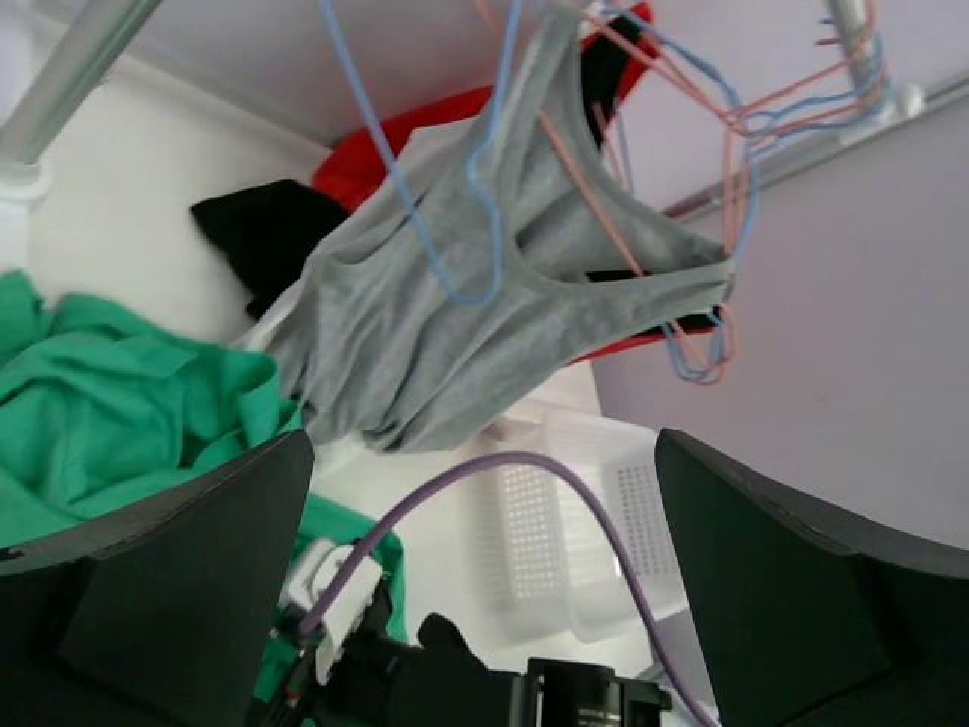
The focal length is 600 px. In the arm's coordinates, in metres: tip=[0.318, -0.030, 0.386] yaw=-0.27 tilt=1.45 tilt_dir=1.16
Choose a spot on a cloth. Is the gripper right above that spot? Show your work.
Cloth: pixel (118, 409)
Where the gripper would land: (31, 586)
Error right in the image: about 0.007 m
Error up in the image: about 0.112 m
Image right, in the arm's axes = (cos(yaw), sin(yaw)) = (cos(-0.27), sin(-0.27)) = (0.964, -0.267)
Image up, in the arm's axes = (-sin(yaw), cos(yaw)) = (0.267, 0.964)
Move = error right * image right + error up * image up = 0.007 * (0.964, -0.267) + 0.112 * (0.267, 0.964) = (0.037, 0.106) m
Target = tip + move = (0.318, -0.030) + (0.037, 0.106) = (0.355, 0.076) m
Distance to move = sqrt(0.037^2 + 0.106^2) = 0.112 m
Lined up (within 0.02 m)? 0.112 >= 0.02, so no
